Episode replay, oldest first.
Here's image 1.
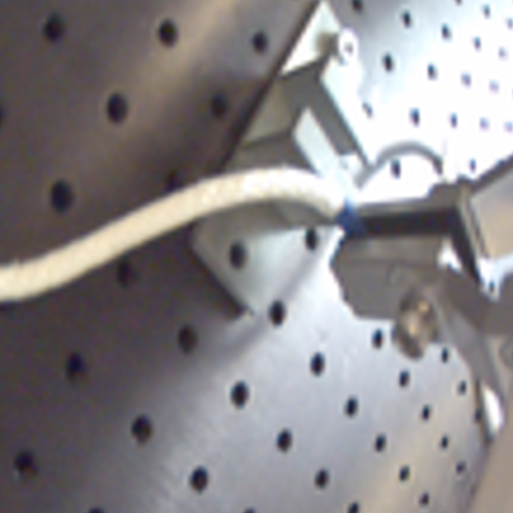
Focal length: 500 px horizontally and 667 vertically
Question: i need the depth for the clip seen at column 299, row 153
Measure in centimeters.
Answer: Approximately 13.3 centimetres

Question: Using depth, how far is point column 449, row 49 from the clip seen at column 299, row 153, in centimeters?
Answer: Approximately 14.1 centimetres

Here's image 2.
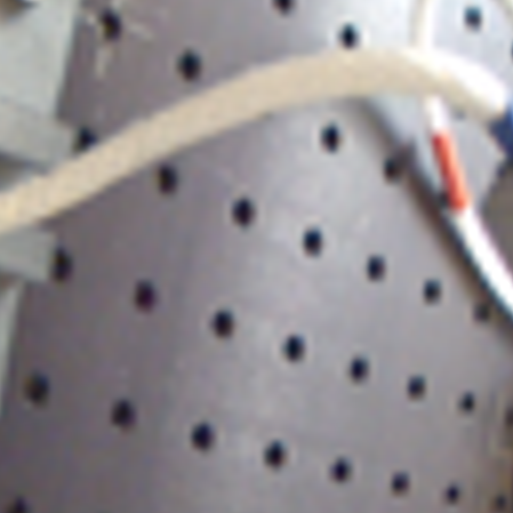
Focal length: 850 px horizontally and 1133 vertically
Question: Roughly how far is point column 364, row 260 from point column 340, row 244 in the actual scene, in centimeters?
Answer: Approximately 1.0 centimetres

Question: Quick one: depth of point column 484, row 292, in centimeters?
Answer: Approximately 28.3 centimetres

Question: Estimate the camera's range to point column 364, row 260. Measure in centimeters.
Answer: Approximately 25.7 centimetres

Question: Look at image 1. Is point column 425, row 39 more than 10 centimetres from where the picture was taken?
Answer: Yes

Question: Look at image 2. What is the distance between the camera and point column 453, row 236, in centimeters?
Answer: Approximately 27.5 centimetres

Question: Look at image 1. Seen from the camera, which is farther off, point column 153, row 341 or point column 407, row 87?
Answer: Point column 407, row 87

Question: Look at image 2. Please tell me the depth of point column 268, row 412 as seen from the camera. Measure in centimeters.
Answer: Approximately 24.1 centimetres

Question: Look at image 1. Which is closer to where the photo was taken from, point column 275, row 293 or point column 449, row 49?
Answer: Point column 275, row 293

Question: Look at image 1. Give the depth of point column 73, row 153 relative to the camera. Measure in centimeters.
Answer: Approximately 12.3 centimetres

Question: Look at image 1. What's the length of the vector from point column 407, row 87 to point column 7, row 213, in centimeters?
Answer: Approximately 16.6 centimetres

